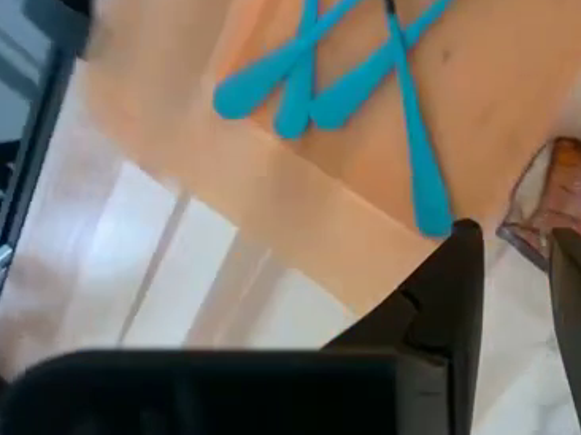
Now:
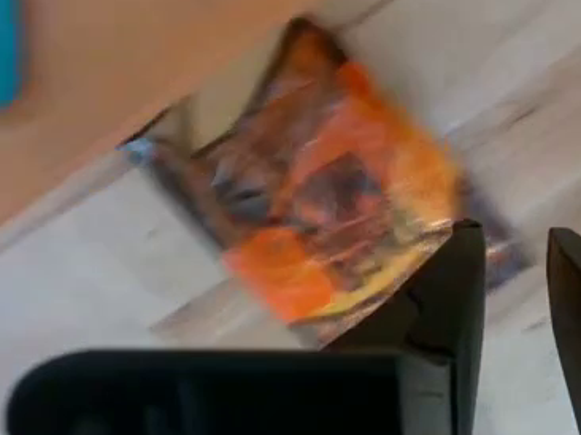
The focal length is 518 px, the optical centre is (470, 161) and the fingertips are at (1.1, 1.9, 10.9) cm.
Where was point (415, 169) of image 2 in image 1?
out of view
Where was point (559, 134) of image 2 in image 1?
out of view
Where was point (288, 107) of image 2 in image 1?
[565, 185]
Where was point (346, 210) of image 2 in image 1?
out of view
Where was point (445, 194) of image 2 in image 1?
out of view
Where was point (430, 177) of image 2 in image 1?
out of view
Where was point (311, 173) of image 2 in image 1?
out of view
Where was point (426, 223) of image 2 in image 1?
out of view
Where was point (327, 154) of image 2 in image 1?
out of view
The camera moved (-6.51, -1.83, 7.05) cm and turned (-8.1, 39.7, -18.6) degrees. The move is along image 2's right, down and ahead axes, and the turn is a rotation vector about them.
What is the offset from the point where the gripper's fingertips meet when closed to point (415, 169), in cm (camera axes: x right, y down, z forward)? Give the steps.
Same point in image 1: out of view, so can't triangulate
Depth ≈ 16.2 cm
Right of the camera = (x − centre x) × depth ÷ focal length = (415 − 470) × 16.2 ÷ 518 = -1.7 cm
Down from the camera = (y − centre y) × depth ÷ focal length = (169 − 161) × 16.2 ÷ 518 = 0.3 cm
Offset = (right, down, depth) − fingertips = (-1.7, 0.3, 16.2) − (1.1, 1.9, 10.9) = (-2.8, -1.6, 5.3) cm
Between the fingers? no
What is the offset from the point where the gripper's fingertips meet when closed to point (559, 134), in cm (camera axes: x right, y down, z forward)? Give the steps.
Same point in image 1: out of view, so can't triangulate
Depth ≈ 18.7 cm
Right of the camera = (x − centre x) × depth ÷ focal length = (559 − 470) × 18.7 ÷ 518 = 3.2 cm
Down from the camera = (y − centre y) × depth ÷ focal length = (134 − 161) × 18.7 ÷ 518 = -1.0 cm
Offset = (right, down, depth) − fingertips = (3.2, -1.0, 18.7) − (1.1, 1.9, 10.9) = (2.1, -2.9, 7.8) cm
Between the fingers? no
